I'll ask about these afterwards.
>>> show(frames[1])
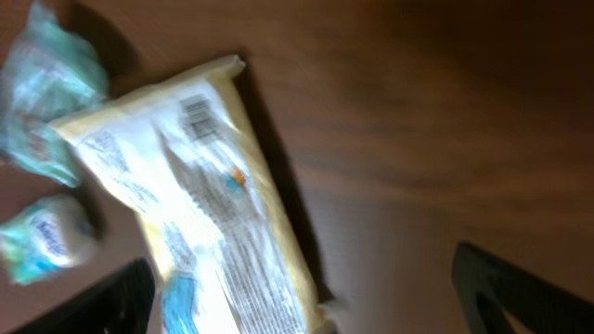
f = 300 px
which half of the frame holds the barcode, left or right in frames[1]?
Left.
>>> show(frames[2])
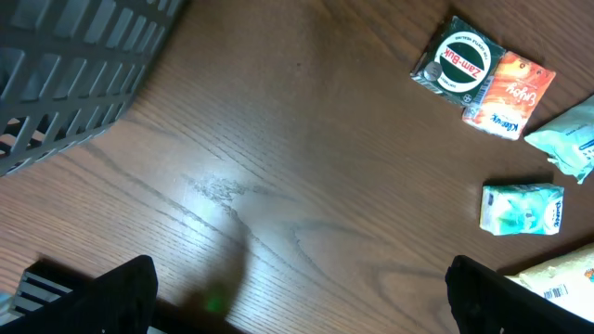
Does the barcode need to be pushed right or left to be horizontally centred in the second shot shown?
Left.
